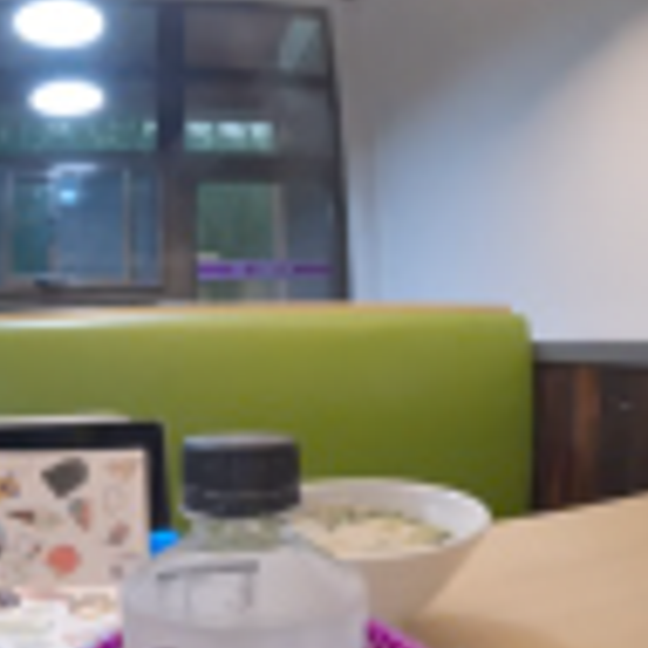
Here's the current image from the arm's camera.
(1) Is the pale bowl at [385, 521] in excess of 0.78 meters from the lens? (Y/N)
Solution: N
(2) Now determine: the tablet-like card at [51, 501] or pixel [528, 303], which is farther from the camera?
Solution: pixel [528, 303]
